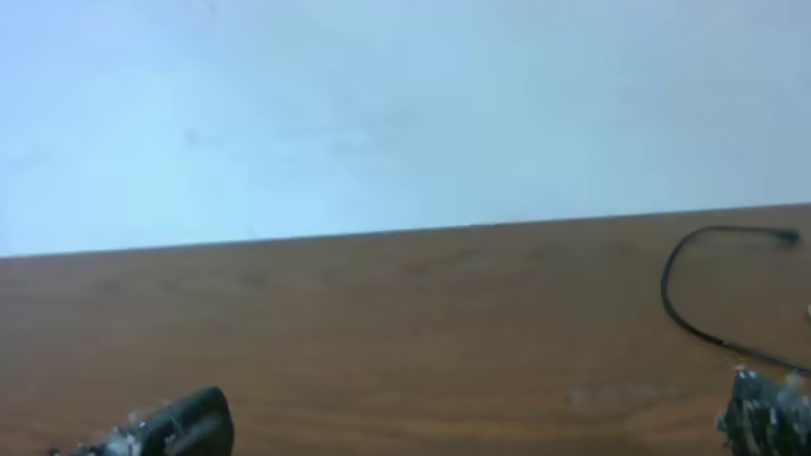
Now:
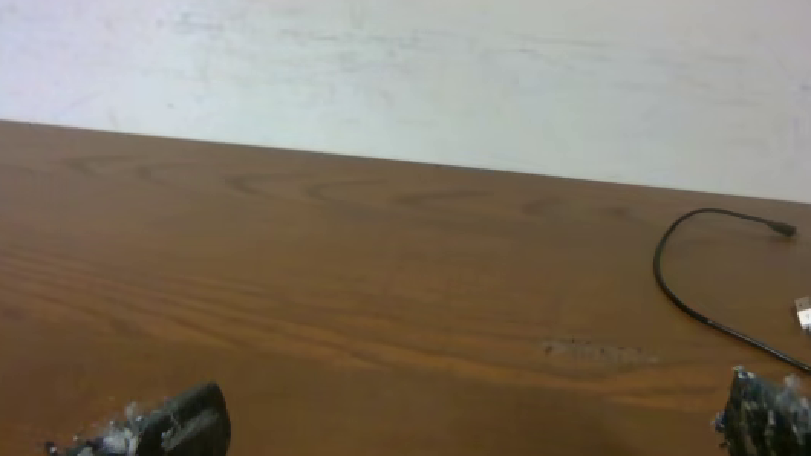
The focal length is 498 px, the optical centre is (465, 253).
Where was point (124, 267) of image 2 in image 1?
[158, 379]
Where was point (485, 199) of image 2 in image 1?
[489, 255]
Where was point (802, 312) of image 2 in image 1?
out of view
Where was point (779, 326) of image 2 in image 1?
[796, 336]
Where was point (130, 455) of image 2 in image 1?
on the gripper
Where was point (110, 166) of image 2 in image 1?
[137, 282]
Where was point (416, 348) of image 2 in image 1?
[440, 417]
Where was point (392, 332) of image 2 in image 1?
[414, 405]
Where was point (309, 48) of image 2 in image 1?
[303, 143]
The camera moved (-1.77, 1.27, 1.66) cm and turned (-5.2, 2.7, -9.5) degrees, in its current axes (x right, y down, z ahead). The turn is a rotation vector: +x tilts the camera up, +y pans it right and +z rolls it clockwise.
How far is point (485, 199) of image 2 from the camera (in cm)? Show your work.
Match in image 1: (489, 255)
Lens distortion: small
With the camera's turn undone = (489, 255) rotated by (5.2, -2.7, 9.5) degrees = (469, 212)
Parallax in x = 469 − 485 = -16 px
Pixels from centre = 469 − 465 = 4 px
Depth = (focal length × move right − pixels from centre × move ahead) / parallax = (498 × (-1.77) − 4 × 1.66) / (-16) = (-881.46 − 6.64) / (-16) = -888.1 / (-16) = 55.5 cm
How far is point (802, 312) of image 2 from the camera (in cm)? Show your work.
Match in image 1: out of view, so can't triangulate
Depth by eye ≈ 39.8 cm
